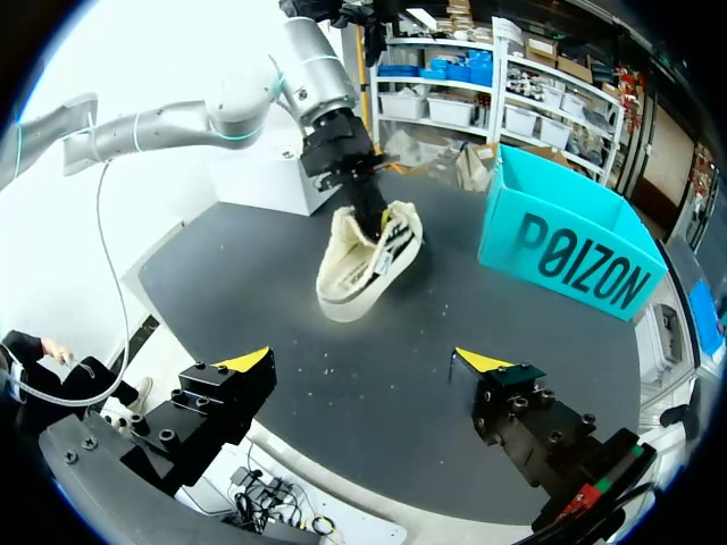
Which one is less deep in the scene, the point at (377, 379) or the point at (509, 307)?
The point at (377, 379).
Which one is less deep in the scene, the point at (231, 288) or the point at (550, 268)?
The point at (550, 268).
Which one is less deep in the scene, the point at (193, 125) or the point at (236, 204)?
The point at (193, 125).
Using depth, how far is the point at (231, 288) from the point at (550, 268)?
0.57 m.
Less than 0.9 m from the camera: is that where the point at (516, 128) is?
No.
